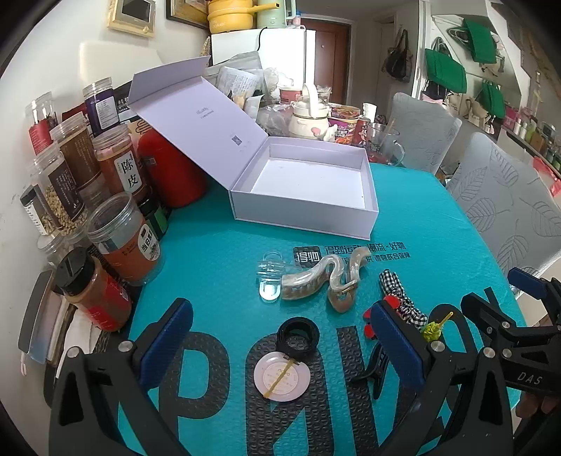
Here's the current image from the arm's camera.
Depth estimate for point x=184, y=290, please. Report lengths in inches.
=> 10.2in.
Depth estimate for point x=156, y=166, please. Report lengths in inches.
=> 12.3in.
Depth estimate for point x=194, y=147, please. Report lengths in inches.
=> 11.3in.
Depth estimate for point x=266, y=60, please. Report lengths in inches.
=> 30.6in.
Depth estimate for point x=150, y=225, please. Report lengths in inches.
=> 11.8in.
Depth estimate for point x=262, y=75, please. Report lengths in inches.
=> 20.4in.
